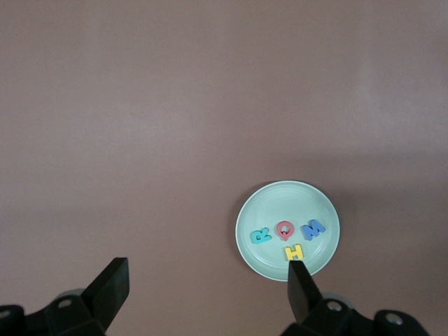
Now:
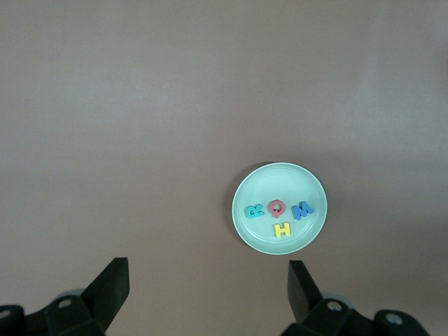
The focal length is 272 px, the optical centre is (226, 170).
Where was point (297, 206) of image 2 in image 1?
[307, 226]
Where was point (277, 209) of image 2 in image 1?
[285, 231]
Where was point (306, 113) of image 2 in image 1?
[303, 125]
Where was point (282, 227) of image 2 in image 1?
[293, 250]
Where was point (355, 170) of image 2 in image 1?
[365, 179]
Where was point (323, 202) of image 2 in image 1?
[334, 219]
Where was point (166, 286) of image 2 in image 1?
[177, 326]
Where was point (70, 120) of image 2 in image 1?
[62, 162]
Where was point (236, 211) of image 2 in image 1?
[240, 237]
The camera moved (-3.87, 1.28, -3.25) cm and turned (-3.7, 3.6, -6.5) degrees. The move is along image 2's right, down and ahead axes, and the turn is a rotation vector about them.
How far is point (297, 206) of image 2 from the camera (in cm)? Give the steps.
In image 1: (307, 226)
Lens distortion: small
With the camera's turn undone = (307, 226) rotated by (3.7, -3.6, 6.5) degrees = (282, 215)
Disparity in x = 282 - 297 = -15 px
Pixels from centre = 282 - 226 = 56 px
Depth = (focal length * move right - pixels from centre * move ahead) / disparity = (272 * (-3.87) - 56 * (-3.25)) / (-15) = (-1052.64 - (-182)) / (-15) = -870.64 / (-15) = 58.0 cm
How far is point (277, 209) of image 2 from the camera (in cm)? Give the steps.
In image 1: (285, 231)
Lens distortion: small
With the camera's turn undone = (285, 231) rotated by (3.7, -3.6, 6.5) degrees = (261, 217)
Disparity in x = 261 - 277 = -16 px
Pixels from centre = 261 - 226 = 35 px
Depth = (focal length * move right - pixels from centre * move ahead) / disparity = (272 * (-3.87) - 35 * (-3.25)) / (-16) = (-1052.64 - (-113.75)) / (-16) = -938.89 / (-16) = 58.7 cm
